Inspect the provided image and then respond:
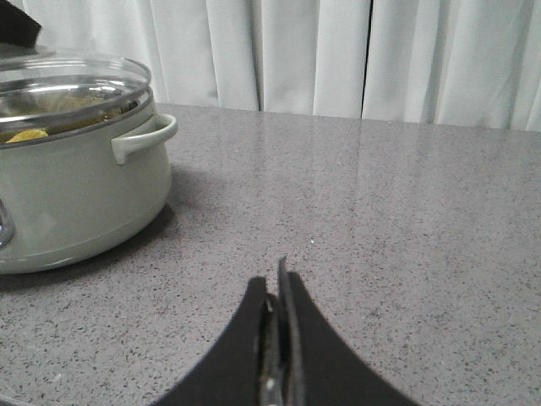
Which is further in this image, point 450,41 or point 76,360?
point 450,41

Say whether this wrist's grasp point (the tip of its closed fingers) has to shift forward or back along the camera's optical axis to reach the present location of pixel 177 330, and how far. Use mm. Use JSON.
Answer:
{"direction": "forward", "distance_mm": 214}

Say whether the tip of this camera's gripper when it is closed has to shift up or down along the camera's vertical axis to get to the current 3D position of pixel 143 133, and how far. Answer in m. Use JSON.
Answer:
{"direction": "up", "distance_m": 0.087}

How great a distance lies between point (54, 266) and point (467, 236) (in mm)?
402

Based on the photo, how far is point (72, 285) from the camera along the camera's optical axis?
0.380 meters

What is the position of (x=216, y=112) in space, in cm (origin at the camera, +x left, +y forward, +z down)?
(10.0, 81.2, -15.8)

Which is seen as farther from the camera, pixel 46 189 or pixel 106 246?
pixel 106 246

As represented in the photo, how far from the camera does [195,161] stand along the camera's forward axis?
610 mm

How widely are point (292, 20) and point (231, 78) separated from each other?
15.8 cm

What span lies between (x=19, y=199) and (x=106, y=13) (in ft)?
2.014

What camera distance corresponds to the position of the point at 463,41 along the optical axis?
2.132 ft

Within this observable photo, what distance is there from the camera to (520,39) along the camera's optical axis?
63.0 cm

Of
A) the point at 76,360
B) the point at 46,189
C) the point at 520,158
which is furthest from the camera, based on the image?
the point at 520,158

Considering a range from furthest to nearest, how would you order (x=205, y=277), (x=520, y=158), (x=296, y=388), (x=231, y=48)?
(x=231, y=48) > (x=520, y=158) > (x=205, y=277) > (x=296, y=388)

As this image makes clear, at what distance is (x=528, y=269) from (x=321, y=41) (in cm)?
49.2

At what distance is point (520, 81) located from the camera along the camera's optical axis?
66.4 centimetres

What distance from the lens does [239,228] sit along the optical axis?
1.491ft

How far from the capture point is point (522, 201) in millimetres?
493

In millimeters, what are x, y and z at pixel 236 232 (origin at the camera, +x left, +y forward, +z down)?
(34, 448, 42)

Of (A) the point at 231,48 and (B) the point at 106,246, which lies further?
(A) the point at 231,48

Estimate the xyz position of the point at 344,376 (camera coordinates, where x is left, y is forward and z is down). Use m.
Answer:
(-0.012, 0.068, 0.030)

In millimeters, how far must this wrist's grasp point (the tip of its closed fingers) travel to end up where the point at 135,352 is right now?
238

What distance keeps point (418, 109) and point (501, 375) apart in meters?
0.524

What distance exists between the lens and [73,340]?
0.325m

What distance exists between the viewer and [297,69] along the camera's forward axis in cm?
76.6

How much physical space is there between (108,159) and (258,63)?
493 mm

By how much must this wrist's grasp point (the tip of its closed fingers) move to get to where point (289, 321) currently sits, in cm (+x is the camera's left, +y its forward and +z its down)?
(-0.2, -2.8, -0.5)
